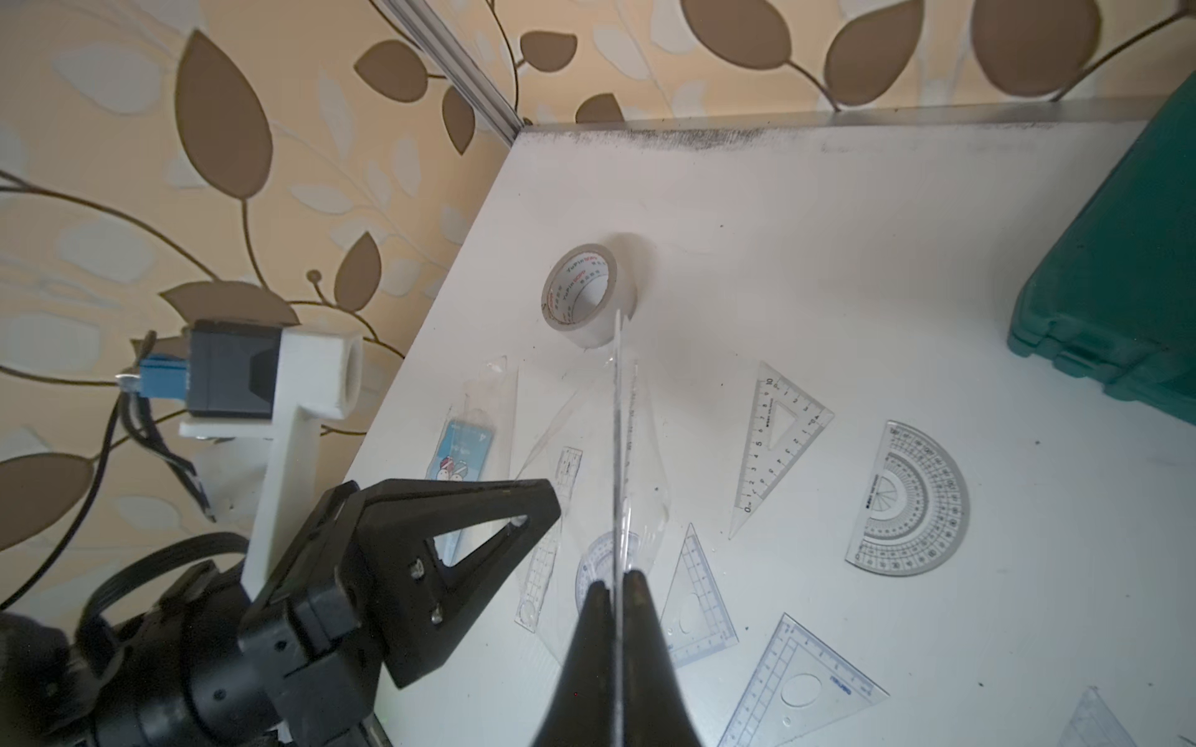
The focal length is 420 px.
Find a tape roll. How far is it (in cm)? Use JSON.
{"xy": [570, 289], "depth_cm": 48.5}
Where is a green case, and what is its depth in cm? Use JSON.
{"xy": [1094, 312], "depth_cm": 22.4}
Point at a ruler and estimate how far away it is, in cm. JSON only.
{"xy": [803, 691], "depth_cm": 27.9}
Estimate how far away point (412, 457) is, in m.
0.558
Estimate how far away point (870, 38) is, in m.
0.359
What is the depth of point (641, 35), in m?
0.451
